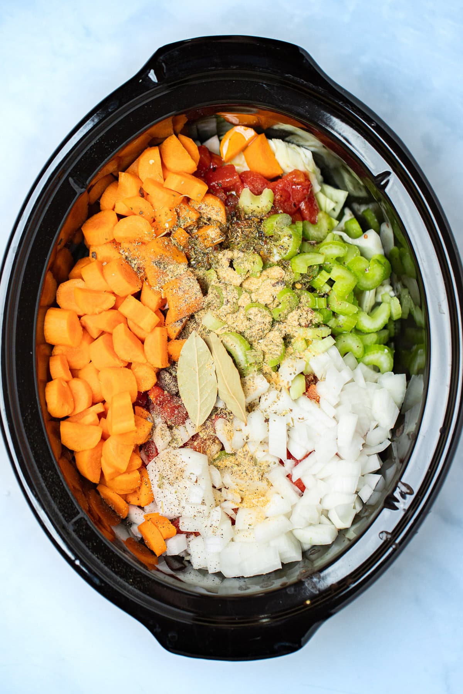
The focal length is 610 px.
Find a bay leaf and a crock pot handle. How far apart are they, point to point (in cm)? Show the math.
Bay leaf: pixel (196, 379), depth ~ 36.4 cm
Crock pot handle: pixel (234, 58), depth ~ 34.1 cm
Offset across the image ~ 18.1 cm
Depth offset = 36.4 - 34.1 = 2.3 cm
Distance = sqrt(offset across the image**2 + depth offset**2) = sqrt(18.1**2 + 2.3**2) = 18.2 cm
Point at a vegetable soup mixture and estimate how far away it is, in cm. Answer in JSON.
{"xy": [228, 352], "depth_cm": 37.6}
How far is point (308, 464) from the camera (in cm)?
37.4
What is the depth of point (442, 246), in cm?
34.1
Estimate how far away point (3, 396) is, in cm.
33.8
